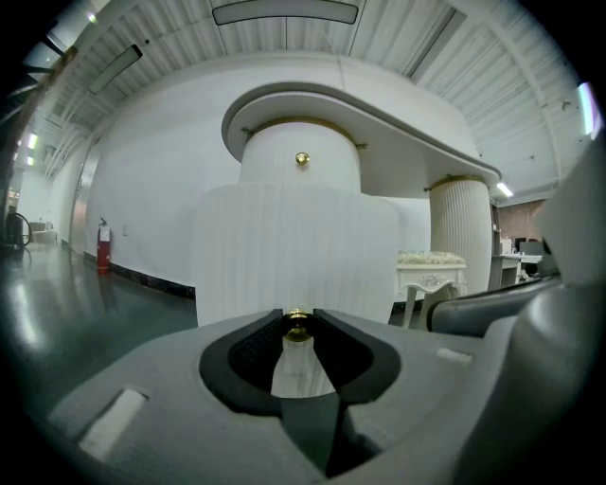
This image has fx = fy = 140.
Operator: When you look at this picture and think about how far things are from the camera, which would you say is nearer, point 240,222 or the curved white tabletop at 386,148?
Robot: point 240,222
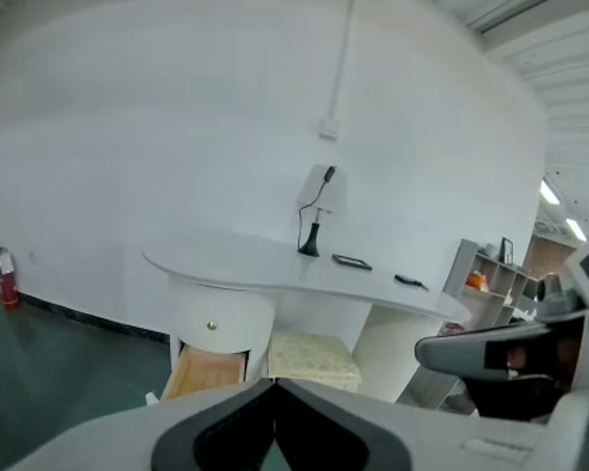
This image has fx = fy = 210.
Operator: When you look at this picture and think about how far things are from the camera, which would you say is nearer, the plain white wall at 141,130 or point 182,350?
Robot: point 182,350
